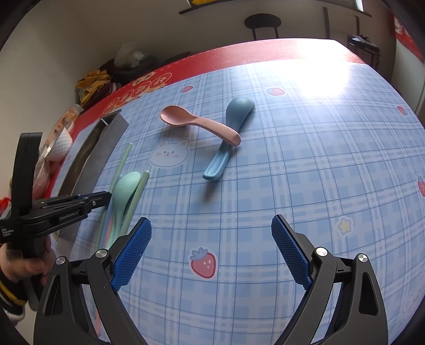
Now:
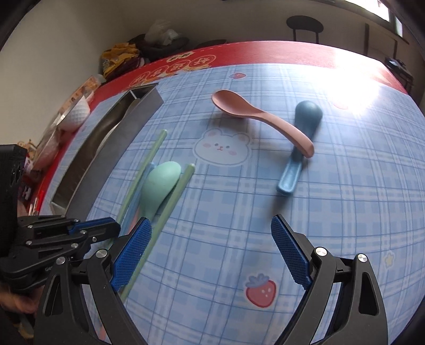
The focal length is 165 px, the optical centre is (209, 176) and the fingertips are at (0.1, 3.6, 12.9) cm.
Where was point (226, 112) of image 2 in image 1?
[171, 124]
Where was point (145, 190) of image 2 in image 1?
[115, 196]
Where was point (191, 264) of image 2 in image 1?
[150, 247]
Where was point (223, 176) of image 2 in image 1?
[169, 175]
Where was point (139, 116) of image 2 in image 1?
[110, 140]
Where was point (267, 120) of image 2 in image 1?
[199, 124]
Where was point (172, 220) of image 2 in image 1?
[136, 215]
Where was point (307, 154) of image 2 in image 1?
[233, 143]
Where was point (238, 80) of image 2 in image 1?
[186, 93]
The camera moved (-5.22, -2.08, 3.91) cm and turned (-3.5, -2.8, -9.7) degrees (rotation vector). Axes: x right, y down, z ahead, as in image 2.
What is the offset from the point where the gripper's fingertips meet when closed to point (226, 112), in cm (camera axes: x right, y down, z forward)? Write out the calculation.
In image 1: (171, 124)
Lens distortion: too large to triangulate
Depth: about 19.3 cm
Right of the camera: about 2.1 cm
Down from the camera: about -7.9 cm
Offset = (right, down, depth) - fingertips = (2.1, -7.9, 19.3) - (0.1, 3.6, 12.9) = (2.0, -11.5, 6.4) cm
Between the fingers? no
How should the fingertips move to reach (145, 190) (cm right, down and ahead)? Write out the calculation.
In image 1: (115, 196)
Lens distortion: too large to triangulate
Depth: about 16.1 cm
Right of the camera: about -6.7 cm
Down from the camera: about 1.5 cm
Offset = (right, down, depth) - fingertips = (-6.7, 1.5, 16.1) - (0.1, 3.6, 12.9) = (-6.8, -2.1, 3.2) cm
Between the fingers? no
